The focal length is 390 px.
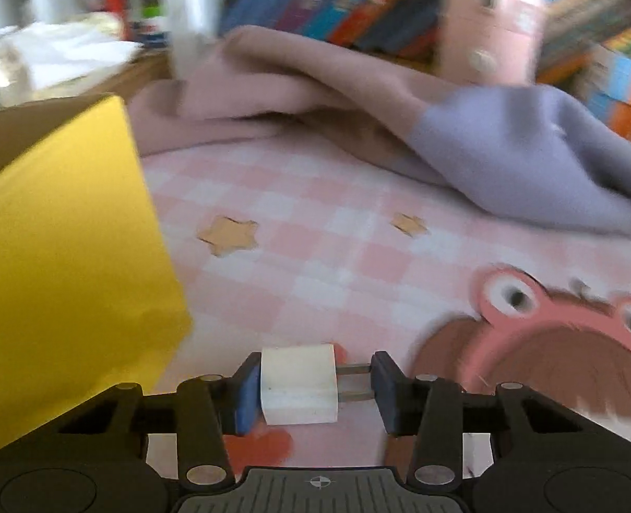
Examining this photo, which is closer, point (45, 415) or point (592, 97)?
point (45, 415)

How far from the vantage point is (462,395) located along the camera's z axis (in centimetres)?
8.8

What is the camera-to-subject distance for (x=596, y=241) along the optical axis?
22.6 centimetres

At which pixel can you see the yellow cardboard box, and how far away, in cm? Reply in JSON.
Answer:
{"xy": [35, 272], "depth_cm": 8.9}

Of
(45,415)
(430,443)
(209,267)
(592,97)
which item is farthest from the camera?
(592,97)

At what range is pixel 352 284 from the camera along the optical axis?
7.98 inches

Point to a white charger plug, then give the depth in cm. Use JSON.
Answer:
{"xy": [299, 390], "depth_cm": 12.7}

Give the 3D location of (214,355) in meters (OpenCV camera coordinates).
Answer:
(-0.047, 0.046, 0.172)

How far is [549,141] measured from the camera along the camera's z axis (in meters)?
0.210

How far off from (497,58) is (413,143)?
0.398 ft

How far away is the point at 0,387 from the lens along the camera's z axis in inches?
3.12

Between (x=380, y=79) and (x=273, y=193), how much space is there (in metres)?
0.107

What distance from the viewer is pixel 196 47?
0.357 m

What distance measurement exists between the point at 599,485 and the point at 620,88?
1.095 feet

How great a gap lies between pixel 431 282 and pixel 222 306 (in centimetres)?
11.1

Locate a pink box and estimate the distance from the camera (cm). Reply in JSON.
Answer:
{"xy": [492, 11], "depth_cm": 22.9}

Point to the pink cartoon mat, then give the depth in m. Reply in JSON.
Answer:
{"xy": [321, 272], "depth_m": 0.209}

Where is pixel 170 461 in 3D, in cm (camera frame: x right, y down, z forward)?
(-5.8, 8.1, 13.2)

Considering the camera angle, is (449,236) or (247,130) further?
(247,130)

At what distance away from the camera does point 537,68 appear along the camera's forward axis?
1.000 ft

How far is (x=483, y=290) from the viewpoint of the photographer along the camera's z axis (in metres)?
0.198
